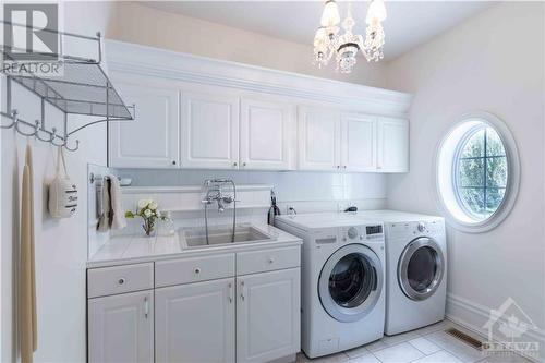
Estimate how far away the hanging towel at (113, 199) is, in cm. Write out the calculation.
Opposite edges: (111, 174), (111, 230)
True size ≈ 33.9 cm
Size in the image = 230 - 174 = 56 px
Focal length ≈ 250 px
Depth = focal length · true size / size in the image = 250 · 33.9 / 56 = 151.3 cm
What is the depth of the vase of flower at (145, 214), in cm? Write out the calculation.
Opposite edges: (126, 210), (150, 235)
True size ≈ 26.3 cm
Size in the image = √((150 - 126)² + (235 - 210)²) = 35 px
Depth = focal length · true size / size in the image = 250 · 26.3 / 35 = 187.9 cm
